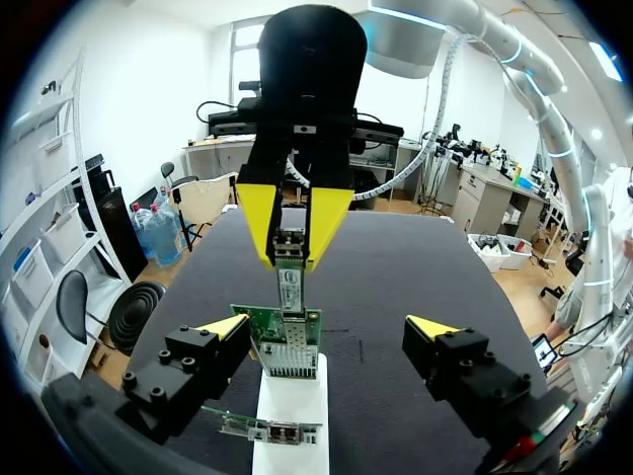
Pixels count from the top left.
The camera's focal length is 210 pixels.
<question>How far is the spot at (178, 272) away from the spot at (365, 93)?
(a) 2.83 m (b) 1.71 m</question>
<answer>a</answer>
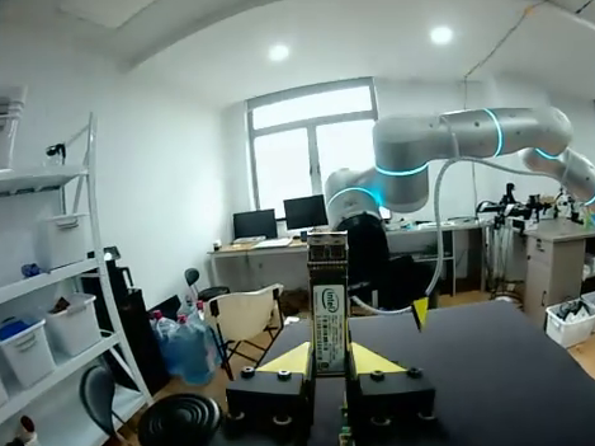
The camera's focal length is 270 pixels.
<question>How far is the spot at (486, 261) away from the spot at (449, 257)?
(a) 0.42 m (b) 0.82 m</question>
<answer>a</answer>
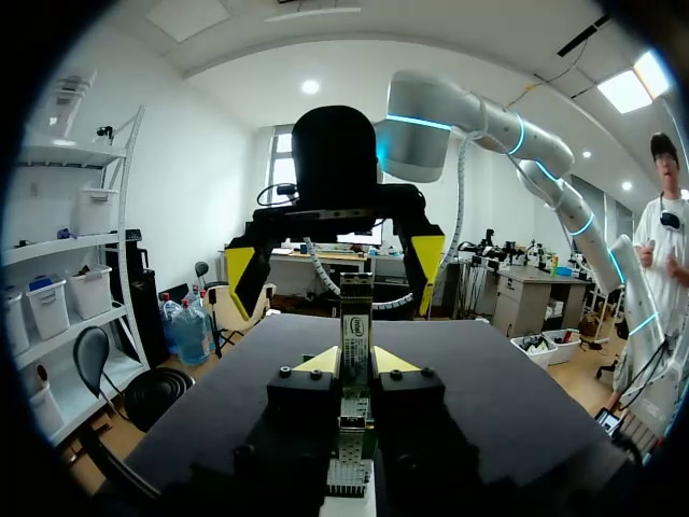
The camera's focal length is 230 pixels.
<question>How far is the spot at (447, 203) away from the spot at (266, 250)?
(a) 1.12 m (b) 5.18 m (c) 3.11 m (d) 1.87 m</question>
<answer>c</answer>
